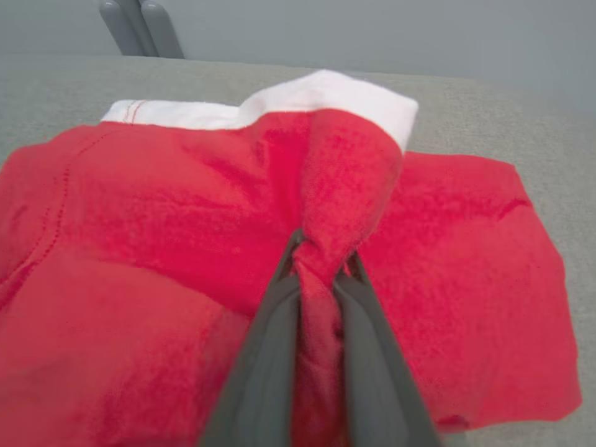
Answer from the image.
The nearer to the camera, of pixel (131, 190) and pixel (579, 297), is pixel (131, 190).
From where the picture was taken, pixel (15, 139) is about 21 cm away.
From the viewpoint of this photo, pixel (426, 42) is 50 cm away.
The estimated depth of pixel (45, 111) from the camera is 22 cm.
